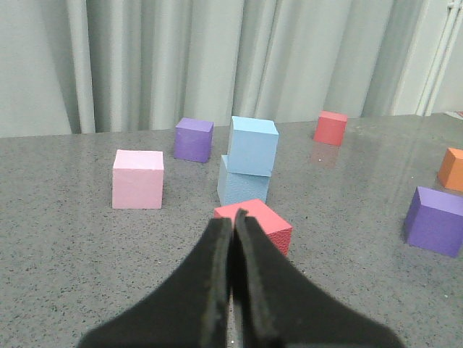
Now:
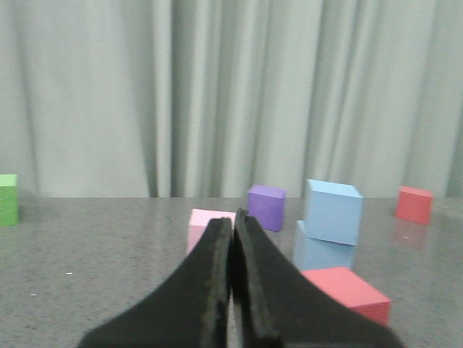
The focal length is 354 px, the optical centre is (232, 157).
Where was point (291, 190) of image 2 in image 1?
[221, 117]
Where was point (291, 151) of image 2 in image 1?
[218, 80]
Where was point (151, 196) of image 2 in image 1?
[73, 132]
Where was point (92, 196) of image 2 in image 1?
[6, 135]
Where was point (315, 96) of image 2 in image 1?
[241, 20]
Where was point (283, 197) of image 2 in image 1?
[211, 129]
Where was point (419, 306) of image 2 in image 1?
[322, 223]
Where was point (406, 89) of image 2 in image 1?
[331, 12]
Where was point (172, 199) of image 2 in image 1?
[97, 134]
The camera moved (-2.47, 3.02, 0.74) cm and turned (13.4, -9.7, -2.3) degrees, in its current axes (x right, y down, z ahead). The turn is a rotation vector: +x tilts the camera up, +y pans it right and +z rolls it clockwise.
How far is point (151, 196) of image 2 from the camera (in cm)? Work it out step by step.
Match in image 1: (73, 132)
Lens distortion: small
Corrected for the turn = (73, 132) rotated by (-13.4, 9.7, 2.3) degrees = (139, 210)
Disparity in y = 210 − 196 = 14 px
Pixels from centre = 210 − 157 = 53 px
Depth = (focal length × move down − pixels from centre × move ahead) / disparity = (354 × 3.02 − 53 × 0.74) / 14 = (1069.08 − 39.22) / 14 = 1029.86 / 14 = 73.6 cm
